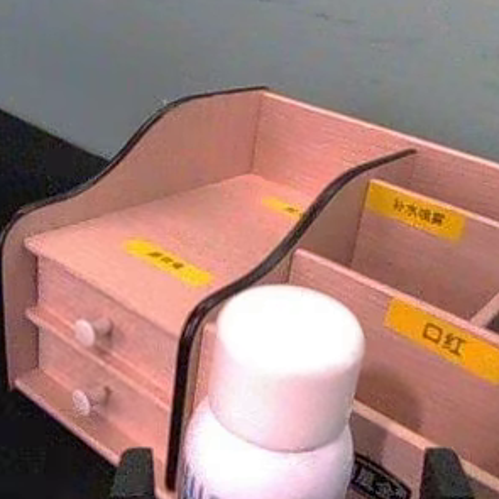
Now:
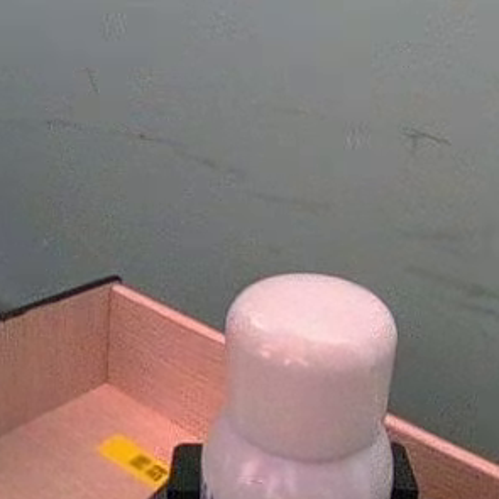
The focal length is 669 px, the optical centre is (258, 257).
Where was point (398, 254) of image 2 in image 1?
[479, 74]
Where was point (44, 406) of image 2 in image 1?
[214, 177]
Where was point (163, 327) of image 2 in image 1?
[306, 118]
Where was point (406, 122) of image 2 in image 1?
out of view
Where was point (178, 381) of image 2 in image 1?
[315, 160]
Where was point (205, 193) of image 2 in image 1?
[319, 41]
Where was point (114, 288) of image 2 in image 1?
[264, 93]
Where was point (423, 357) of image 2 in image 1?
[494, 155]
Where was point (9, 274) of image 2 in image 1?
[127, 132]
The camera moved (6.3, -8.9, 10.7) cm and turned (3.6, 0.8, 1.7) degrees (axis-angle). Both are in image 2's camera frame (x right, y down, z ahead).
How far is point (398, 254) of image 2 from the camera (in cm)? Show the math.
Match in image 1: (479, 74)
Lens distortion: small
Corrected for the turn = (479, 74) rotated by (-3.6, -0.8, -1.7) degrees = (461, 113)
Disparity in y = 113 - 254 = -141 px
Pixels from centre = 113 - 257 = -144 px
Depth = (focal length · move down - pixels from centre · move ahead) / disparity = (669 · (-8.9) - (-144) · 10.7) / (-141) = (-5954.1 - (-1540.8)) / (-141) = -4413.3 / (-141) = 31.3 cm
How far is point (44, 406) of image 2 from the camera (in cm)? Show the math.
Match in image 1: (214, 177)
Lens distortion: small
Corrected for the turn = (214, 177) rotated by (-3.6, -0.8, -1.7) degrees = (203, 221)
Disparity in y = 221 - 406 = -185 px
Pixels from centre = 221 - 257 = -36 px
Depth = (focal length · move down - pixels from centre · move ahead) / disparity = (669 · (-8.9) - (-36) · 10.7) / (-185) = (-5954.1 - (-385.2)) / (-185) = -5568.9 / (-185) = 30.1 cm
